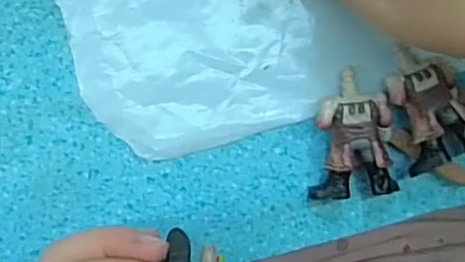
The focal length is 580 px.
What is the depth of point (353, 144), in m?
0.268
